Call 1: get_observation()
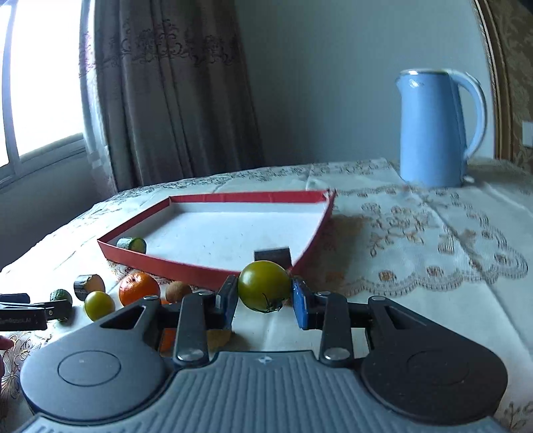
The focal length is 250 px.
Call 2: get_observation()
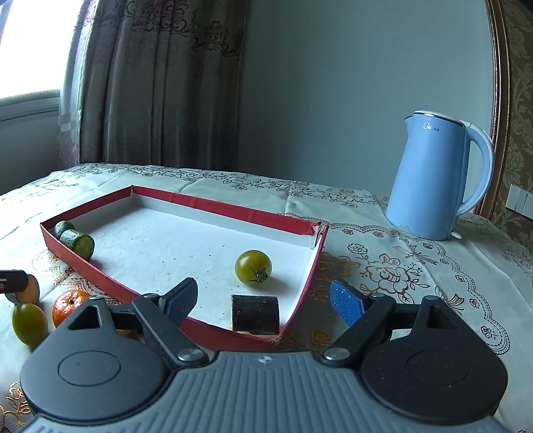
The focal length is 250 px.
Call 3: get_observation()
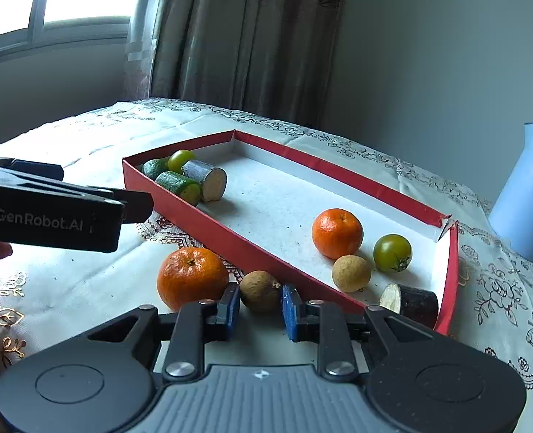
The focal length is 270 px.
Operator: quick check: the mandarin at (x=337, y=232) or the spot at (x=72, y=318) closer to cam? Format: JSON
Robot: {"result": "spot at (x=72, y=318)"}
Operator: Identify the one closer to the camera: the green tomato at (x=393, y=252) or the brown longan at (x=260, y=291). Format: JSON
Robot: {"result": "brown longan"}
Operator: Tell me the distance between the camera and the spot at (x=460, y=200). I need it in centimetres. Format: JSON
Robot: {"result_cm": 44.6}
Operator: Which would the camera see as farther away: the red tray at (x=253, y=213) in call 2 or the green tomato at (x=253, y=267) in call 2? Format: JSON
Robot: {"result": "red tray"}
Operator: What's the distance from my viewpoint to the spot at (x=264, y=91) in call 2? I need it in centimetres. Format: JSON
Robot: {"result_cm": 117.4}
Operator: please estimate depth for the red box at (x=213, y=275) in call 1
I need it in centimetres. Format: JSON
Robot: {"result_cm": 22.3}
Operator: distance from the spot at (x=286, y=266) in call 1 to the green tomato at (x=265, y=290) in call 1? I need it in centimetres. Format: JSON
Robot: {"result_cm": 9.4}
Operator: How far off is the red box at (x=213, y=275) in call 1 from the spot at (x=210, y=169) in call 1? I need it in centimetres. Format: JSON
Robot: {"result_cm": 101.5}
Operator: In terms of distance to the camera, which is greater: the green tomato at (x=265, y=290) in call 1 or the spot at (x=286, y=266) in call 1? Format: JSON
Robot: {"result": "spot at (x=286, y=266) in call 1"}
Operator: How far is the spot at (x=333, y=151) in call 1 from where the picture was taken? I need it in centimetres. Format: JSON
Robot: {"result_cm": 118.8}
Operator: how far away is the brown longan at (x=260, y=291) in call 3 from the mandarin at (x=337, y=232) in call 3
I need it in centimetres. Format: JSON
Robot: {"result_cm": 9.5}
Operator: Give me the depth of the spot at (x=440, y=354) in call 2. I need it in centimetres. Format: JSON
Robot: {"result_cm": 4.7}
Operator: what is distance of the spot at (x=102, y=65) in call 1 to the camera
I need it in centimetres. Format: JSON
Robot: {"result_cm": 68.2}
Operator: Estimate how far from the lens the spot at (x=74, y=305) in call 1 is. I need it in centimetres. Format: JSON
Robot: {"result_cm": 23.5}
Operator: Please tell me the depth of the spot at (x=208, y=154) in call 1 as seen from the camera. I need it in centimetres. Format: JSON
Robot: {"result_cm": 116.6}
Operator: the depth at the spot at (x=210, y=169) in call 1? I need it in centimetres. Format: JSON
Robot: {"result_cm": 116.9}
